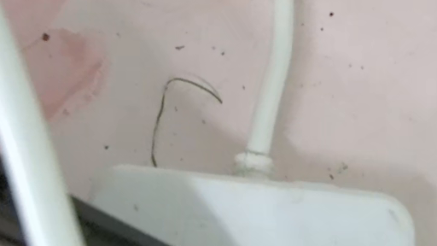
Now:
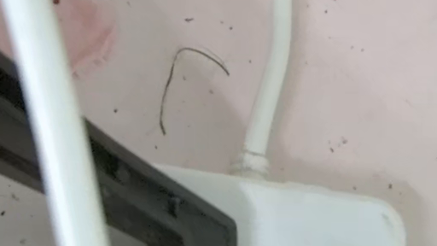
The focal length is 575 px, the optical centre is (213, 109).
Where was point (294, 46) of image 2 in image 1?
[290, 68]
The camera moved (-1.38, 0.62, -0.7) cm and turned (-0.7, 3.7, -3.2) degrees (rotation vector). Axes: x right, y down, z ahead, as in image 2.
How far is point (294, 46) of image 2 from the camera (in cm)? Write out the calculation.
In image 1: (290, 68)
Lens distortion: small
Corrected for the turn = (290, 68) rotated by (0.7, -3.7, 3.2) degrees = (255, 65)
Shift in x = 255 − 294 = -39 px
Pixels from centre = 255 − 213 = 42 px
Depth = (focal length × move right − pixels from centre × move ahead) / shift = (575 × (-1.38) − 42 × (-0.7)) / (-39) = (-793.5 − (-29.4)) / (-39) = -764.1 / (-39) = 19.6 cm
